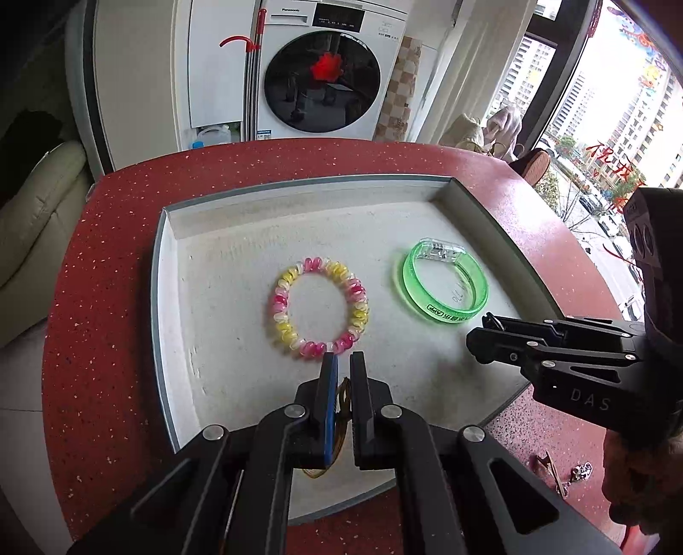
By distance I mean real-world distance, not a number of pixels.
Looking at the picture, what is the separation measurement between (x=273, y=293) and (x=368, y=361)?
78 mm

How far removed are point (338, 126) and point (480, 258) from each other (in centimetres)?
110.3

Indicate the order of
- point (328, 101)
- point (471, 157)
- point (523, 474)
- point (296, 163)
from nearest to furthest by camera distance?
1. point (523, 474)
2. point (296, 163)
3. point (471, 157)
4. point (328, 101)

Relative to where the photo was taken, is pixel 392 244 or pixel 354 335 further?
pixel 392 244

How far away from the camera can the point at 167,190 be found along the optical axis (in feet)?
0.730

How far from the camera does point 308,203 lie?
21.8cm

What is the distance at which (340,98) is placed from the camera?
925 mm

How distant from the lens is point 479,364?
17.3 centimetres

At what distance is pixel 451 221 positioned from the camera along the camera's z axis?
0.265 meters

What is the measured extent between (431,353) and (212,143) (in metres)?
1.186

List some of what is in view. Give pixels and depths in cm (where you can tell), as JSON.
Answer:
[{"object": "washing machine", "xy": [325, 73], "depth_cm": 79.9}, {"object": "cream sofa", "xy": [38, 205]}, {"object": "green bangle", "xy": [443, 282]}, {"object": "yellow cord bracelet", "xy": [341, 399]}, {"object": "grey tray", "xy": [159, 299], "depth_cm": 12.6}]

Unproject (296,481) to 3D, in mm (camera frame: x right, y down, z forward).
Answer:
(-26, 102, 114)

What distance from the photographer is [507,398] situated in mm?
132

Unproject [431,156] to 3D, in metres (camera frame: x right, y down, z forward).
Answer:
(0.141, -0.220, 0.369)

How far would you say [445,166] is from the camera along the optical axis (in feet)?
1.177

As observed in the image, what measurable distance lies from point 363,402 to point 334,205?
0.616ft

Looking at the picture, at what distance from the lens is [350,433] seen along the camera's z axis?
0.136 m

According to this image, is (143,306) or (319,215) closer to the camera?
(143,306)
